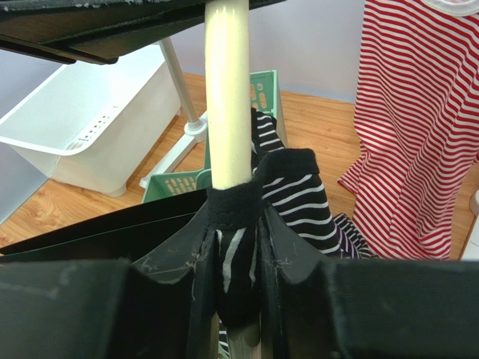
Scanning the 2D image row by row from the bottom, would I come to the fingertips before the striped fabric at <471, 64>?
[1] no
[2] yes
2
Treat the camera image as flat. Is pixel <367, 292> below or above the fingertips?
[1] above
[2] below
2
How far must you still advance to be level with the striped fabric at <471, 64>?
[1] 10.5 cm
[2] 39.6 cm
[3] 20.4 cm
3
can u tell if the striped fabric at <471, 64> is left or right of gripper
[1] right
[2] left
1
